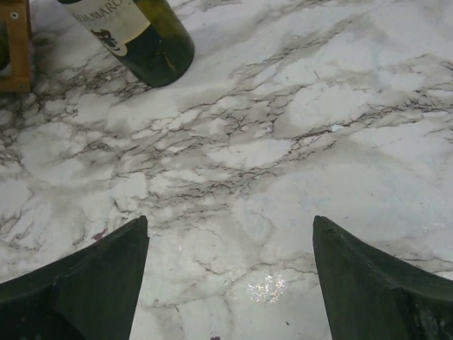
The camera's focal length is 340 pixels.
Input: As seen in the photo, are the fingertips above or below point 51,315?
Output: Above
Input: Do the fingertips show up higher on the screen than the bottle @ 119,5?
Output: No
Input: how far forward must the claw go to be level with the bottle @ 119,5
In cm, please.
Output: 20.6 centimeters
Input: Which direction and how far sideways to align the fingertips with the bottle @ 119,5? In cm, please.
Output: Left: 9.3 centimeters
